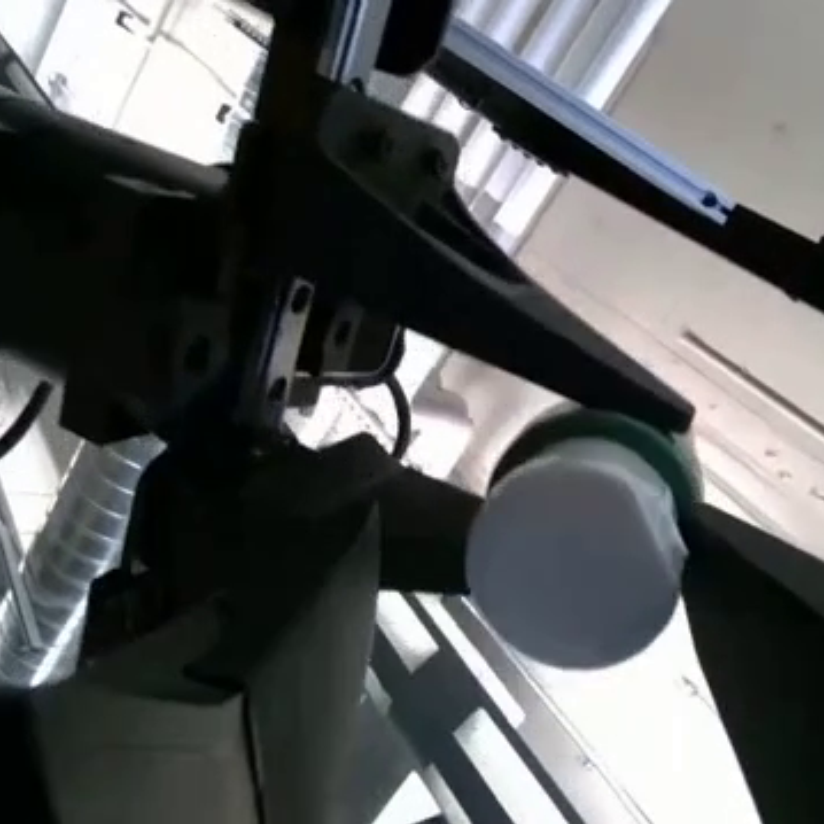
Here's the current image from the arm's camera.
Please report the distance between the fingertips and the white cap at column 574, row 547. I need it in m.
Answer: 0.017 meters
